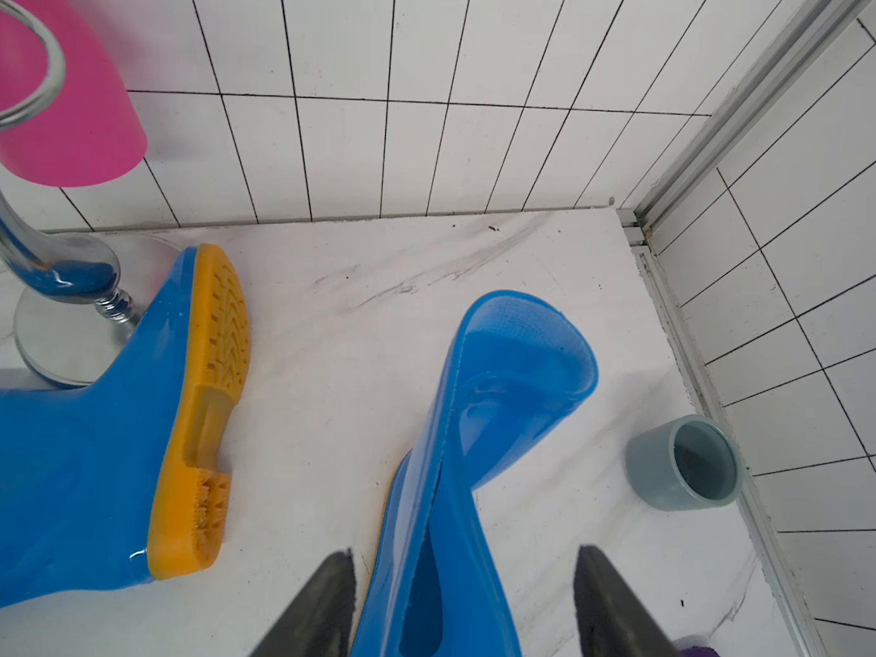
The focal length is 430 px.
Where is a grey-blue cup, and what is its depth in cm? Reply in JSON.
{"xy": [664, 473], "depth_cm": 38.3}
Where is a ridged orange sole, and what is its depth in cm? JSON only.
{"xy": [192, 486], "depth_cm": 29.4}
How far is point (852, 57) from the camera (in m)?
0.387
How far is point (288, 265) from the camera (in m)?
0.447
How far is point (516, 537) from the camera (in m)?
0.387
